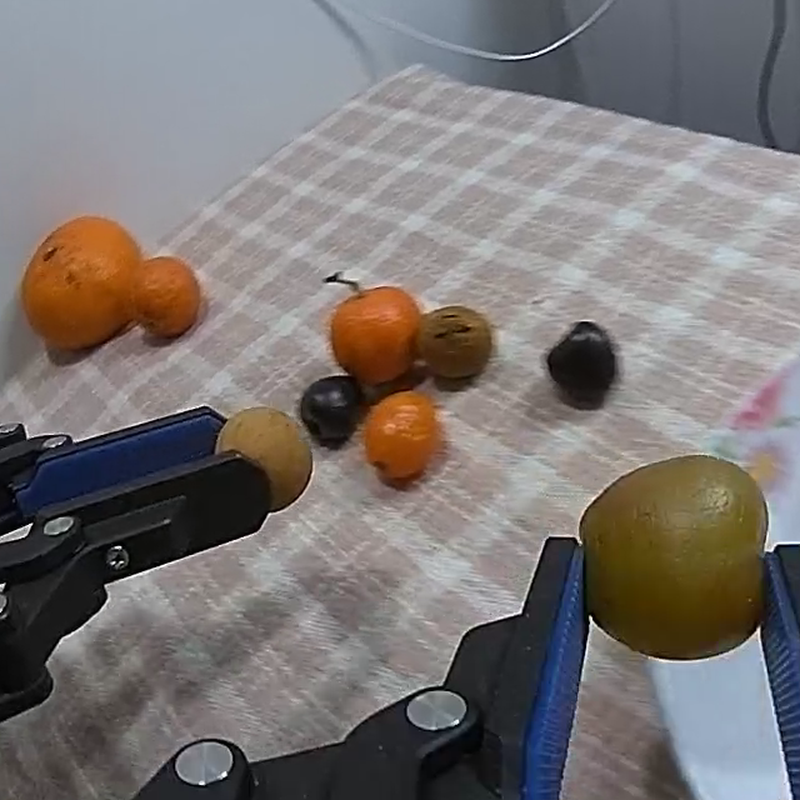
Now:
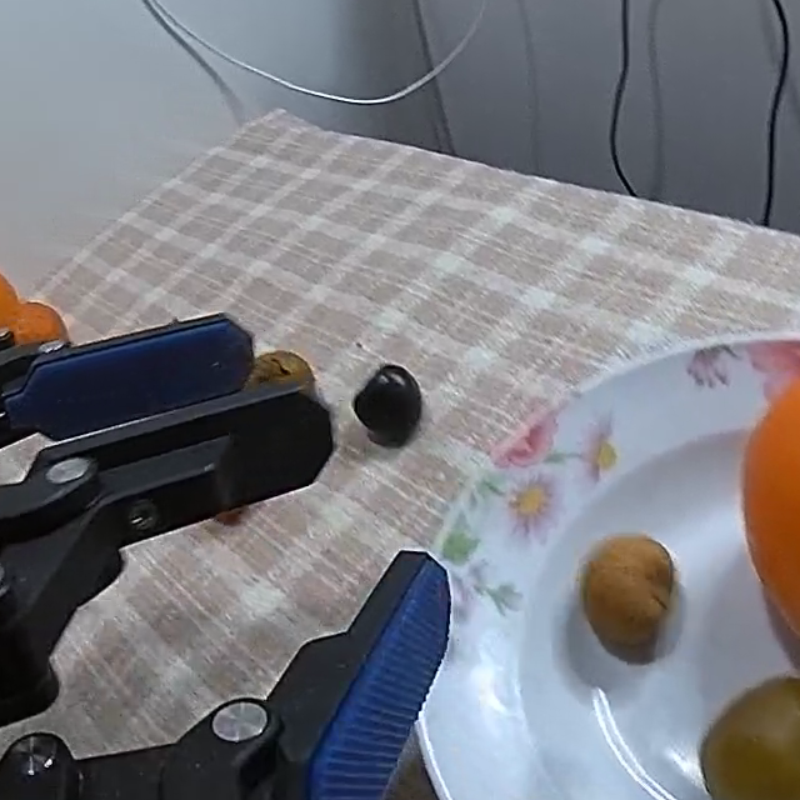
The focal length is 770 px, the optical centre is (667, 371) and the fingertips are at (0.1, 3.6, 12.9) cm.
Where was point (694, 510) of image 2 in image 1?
out of view
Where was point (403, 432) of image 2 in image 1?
[598, 393]
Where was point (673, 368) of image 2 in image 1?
out of view
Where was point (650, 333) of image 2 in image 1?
out of view
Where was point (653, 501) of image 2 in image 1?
out of view
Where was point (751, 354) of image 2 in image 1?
out of view
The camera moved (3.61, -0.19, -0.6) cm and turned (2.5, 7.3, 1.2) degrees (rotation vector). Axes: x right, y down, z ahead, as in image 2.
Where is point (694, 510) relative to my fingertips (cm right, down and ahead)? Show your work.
In image 1: out of view, so can't triangulate
Depth by eye: about 21.5 cm
Right of the camera = (x - centre x) * depth / focal length = (694 - 667) * 21.5 / 770 = 0.8 cm
Down from the camera = (y - centre y) * depth / focal length = (510 - 371) * 21.5 / 770 = 3.9 cm
Offset = (right, down, depth) - fingertips = (0.8, 3.9, 21.5) - (0.1, 3.6, 12.9) = (0.7, 0.3, 8.6) cm
Between the fingers? no
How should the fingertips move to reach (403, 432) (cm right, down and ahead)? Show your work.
In image 1: (598, 393)
Lens distortion: too large to triangulate
Depth by eye: about 24.9 cm
Right of the camera: about -8.9 cm
Down from the camera: about 2.1 cm
Offset = (right, down, depth) - fingertips = (-8.9, 2.1, 24.9) - (0.1, 3.6, 12.9) = (-9.0, -1.5, 12.0) cm
Between the fingers? no
